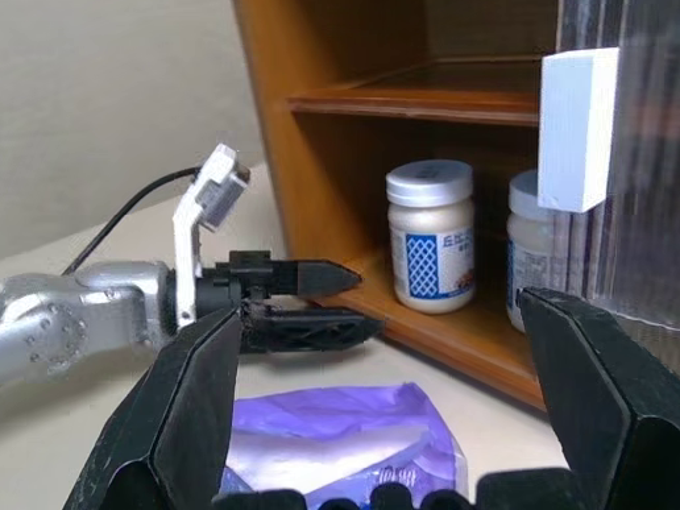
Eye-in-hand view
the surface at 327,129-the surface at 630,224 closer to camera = The surface at 630,224
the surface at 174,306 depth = 31.1 cm
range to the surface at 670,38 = 18.9 cm
